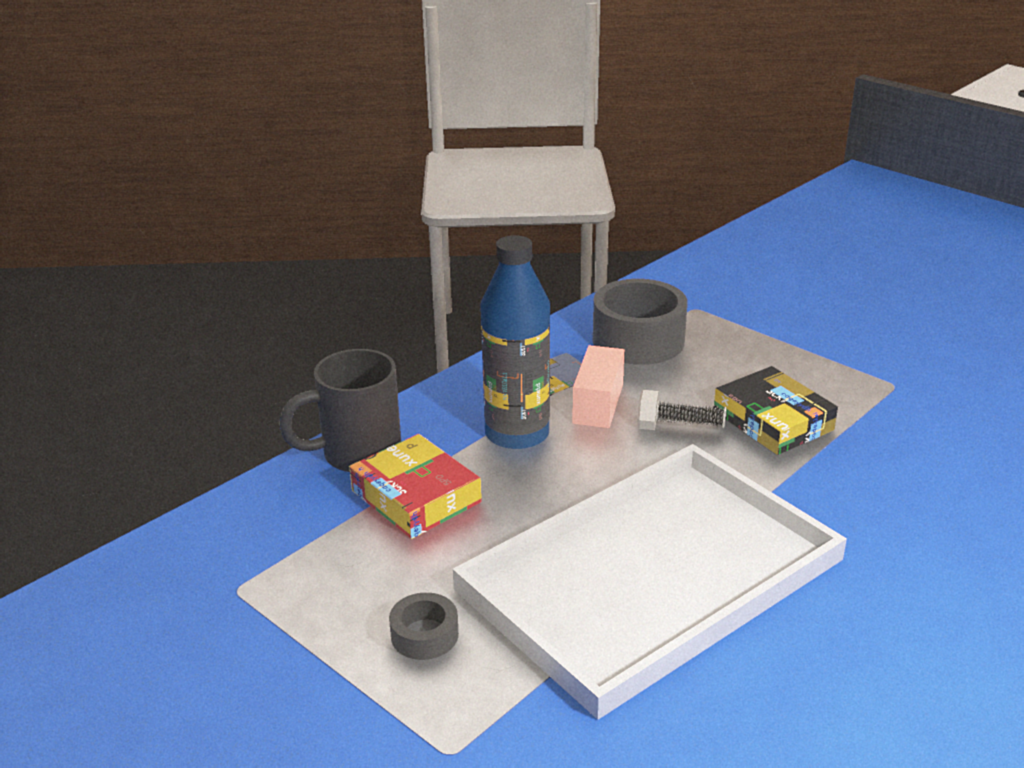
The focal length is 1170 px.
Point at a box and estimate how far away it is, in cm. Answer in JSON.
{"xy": [776, 409], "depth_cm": 105.0}
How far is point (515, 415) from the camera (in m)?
1.032
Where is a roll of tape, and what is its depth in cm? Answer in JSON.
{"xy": [640, 332], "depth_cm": 115.2}
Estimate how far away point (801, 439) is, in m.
1.046
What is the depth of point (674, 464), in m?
1.001
